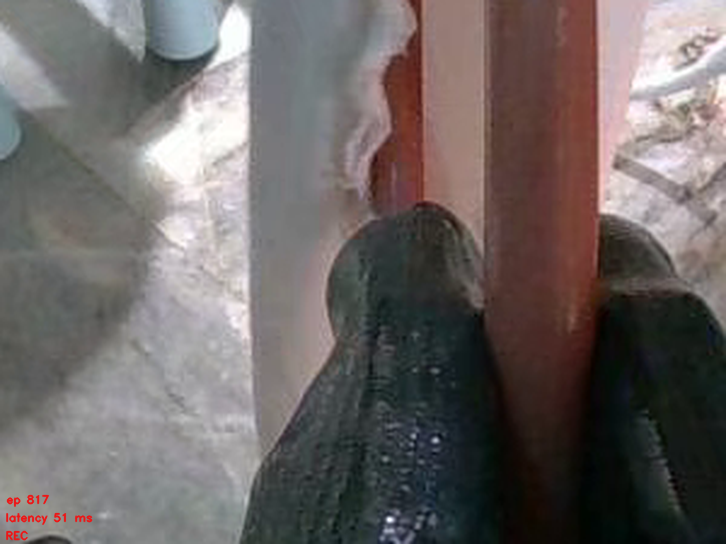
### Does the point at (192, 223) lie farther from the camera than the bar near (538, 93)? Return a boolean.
true

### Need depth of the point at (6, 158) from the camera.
1022 mm

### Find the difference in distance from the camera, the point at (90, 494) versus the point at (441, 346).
784 mm

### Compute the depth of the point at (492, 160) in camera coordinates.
65 mm

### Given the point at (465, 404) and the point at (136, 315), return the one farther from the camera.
the point at (136, 315)

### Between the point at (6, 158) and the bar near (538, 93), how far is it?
1032 mm

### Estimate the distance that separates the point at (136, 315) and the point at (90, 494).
172 mm

